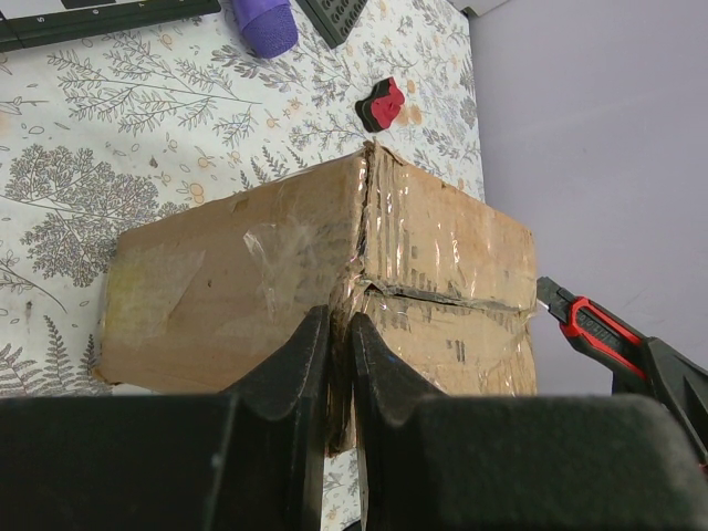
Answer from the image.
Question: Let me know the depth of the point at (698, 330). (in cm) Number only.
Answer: 59.7

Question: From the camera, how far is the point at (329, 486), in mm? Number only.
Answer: 420

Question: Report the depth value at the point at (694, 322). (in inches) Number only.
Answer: 23.6

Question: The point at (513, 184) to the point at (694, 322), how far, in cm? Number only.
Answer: 33.7

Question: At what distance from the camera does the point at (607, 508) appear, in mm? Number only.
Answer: 29

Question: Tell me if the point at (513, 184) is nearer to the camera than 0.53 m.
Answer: no

